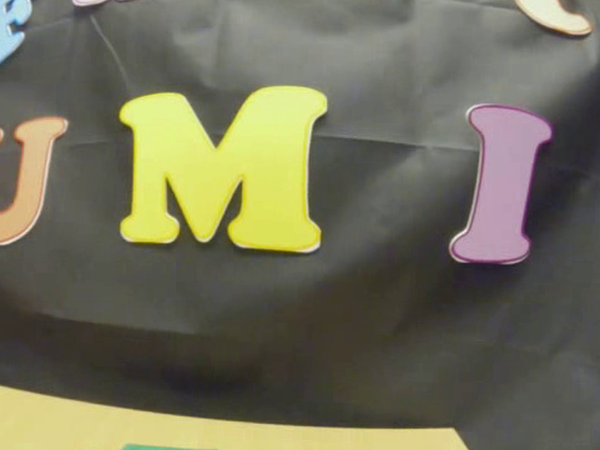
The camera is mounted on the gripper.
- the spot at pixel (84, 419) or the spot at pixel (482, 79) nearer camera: the spot at pixel (84, 419)
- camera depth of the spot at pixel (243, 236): 25.8in
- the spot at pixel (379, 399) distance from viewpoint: 26.6in
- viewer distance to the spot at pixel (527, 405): 24.1in
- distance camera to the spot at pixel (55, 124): 26.2in
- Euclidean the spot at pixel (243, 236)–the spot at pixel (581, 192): 25.1in
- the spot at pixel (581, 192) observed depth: 24.5in
